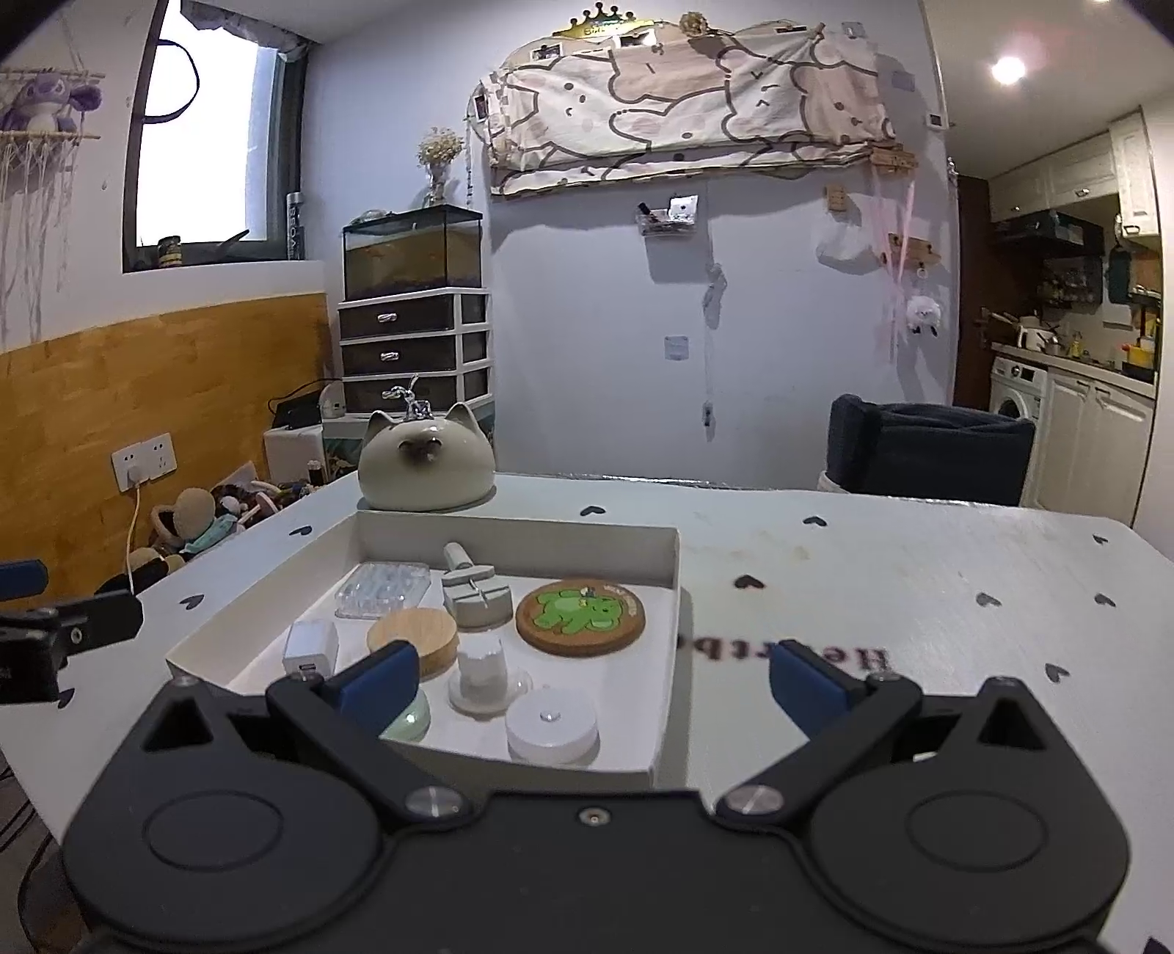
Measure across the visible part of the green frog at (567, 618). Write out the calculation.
Actual size ≈ 9.8 cm
Edges: (515, 618), (645, 618)
Apparent size = 645 - 515 = 130 px
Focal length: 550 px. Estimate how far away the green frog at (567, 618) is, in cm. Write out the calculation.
Distance = focal length · actual size / apparent size = 550 · 9.8 / 130 = 41.5 cm
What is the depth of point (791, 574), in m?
0.481
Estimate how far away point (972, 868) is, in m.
0.037
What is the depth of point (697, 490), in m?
0.687
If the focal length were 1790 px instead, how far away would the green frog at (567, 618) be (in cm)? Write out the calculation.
Distance = focal length · actual size / apparent size = 1790 · 9.8 / 130 = 134.9 cm
